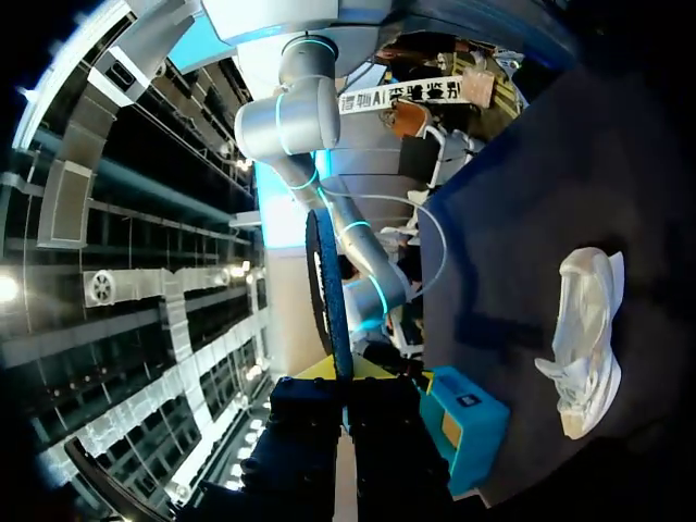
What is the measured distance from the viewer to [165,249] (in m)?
3.373

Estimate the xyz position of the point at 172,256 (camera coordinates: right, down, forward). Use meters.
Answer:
(-3.374, -0.200, 3.533)

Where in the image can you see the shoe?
[588,340]

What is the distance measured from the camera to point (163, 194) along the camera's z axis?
115.14 inches

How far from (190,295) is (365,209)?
3836 mm

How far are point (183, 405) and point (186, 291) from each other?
7.139 ft

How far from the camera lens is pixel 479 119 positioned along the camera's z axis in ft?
4.392

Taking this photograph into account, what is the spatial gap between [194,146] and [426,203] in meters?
5.109

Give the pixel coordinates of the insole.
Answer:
(326, 289)

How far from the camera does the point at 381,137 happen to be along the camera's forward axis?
1.951 metres

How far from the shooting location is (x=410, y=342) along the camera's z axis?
1689mm

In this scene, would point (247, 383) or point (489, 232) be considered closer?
point (489, 232)

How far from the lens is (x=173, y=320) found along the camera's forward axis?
2992mm

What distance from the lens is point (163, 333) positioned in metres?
2.951

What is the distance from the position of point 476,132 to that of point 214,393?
6.114 meters

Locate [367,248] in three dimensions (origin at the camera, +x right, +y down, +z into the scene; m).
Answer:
(0.050, -0.043, 0.553)

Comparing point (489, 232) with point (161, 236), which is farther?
point (161, 236)

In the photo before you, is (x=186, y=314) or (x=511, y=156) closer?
(x=511, y=156)

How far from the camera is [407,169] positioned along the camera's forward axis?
4.880ft
